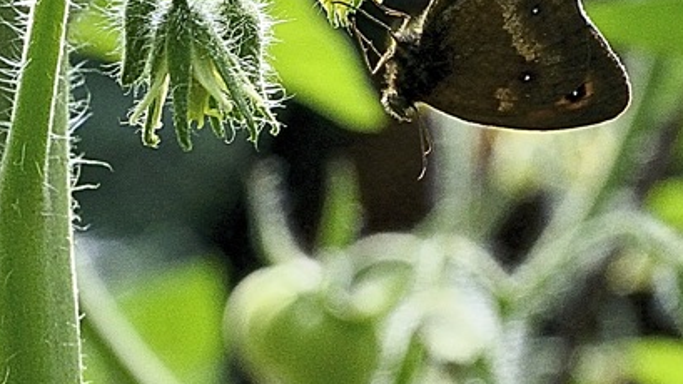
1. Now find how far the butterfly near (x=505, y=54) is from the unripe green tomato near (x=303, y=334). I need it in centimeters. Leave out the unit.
20.0
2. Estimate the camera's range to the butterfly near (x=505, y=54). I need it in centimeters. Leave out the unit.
23.7
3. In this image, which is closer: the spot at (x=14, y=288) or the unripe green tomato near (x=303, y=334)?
spot at (x=14, y=288)
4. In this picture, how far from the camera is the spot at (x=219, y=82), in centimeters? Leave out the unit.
23.4
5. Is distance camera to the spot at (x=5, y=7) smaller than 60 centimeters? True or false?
true
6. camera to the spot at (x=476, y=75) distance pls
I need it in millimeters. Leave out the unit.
238
